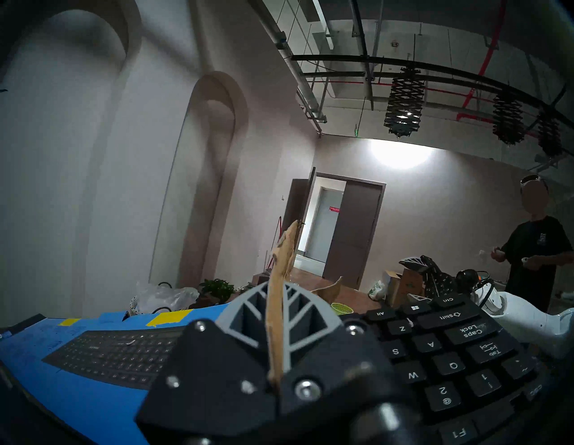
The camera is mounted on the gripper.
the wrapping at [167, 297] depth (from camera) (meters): 1.32
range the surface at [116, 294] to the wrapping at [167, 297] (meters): 0.45
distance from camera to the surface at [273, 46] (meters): 2.35
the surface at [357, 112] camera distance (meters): 5.95
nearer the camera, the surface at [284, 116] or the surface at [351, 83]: surface at [284, 116]
